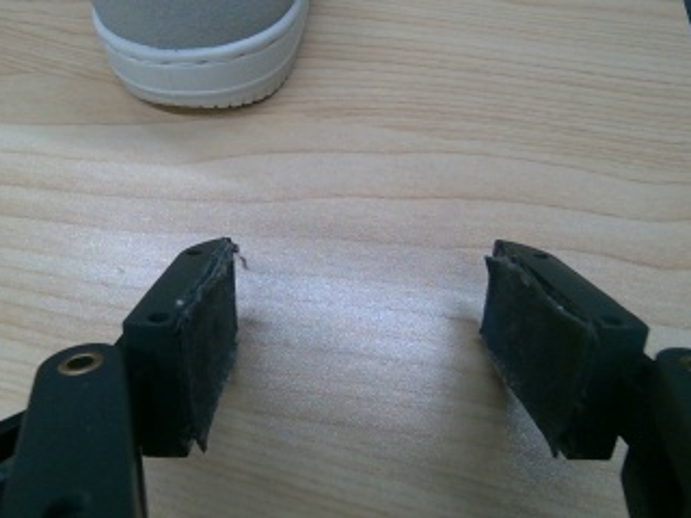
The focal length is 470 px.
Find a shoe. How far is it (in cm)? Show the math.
Pixel: (201, 52)
Endpoints: (106, 53), (296, 53)
Size in the image = 296 − 106 = 190 px
True size ≈ 5.2 cm
Distance from the camera = focal length × true size ÷ size in the image = 470 × 5.2 ÷ 190 = 12.9 cm
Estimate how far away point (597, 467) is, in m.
0.094
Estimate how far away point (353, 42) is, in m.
0.158
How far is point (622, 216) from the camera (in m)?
0.124
